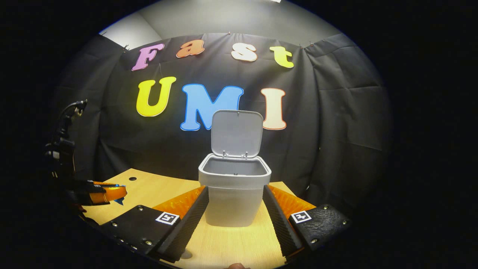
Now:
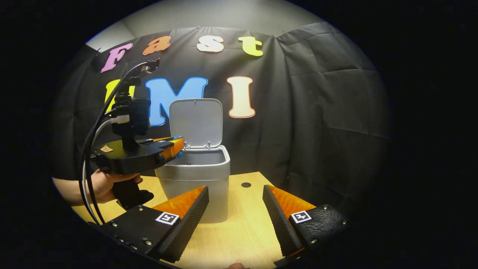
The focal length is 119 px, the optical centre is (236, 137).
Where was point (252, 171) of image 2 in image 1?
[276, 181]
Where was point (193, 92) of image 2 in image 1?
[229, 101]
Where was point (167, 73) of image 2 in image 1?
[203, 79]
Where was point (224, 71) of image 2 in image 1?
[258, 81]
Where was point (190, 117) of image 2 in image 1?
[231, 127]
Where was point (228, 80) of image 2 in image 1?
[262, 91]
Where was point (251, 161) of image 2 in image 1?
[276, 171]
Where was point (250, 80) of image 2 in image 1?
[282, 92]
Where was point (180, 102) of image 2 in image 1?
[224, 112]
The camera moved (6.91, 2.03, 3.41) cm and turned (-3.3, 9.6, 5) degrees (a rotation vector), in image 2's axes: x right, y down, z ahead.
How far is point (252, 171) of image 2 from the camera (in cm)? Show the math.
In image 1: (276, 181)
Lens distortion: too large to triangulate
Estimated depth ~ 77.5 cm
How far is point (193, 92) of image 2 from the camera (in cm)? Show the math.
In image 1: (229, 101)
Lens distortion: too large to triangulate
Estimated depth ~ 58.4 cm
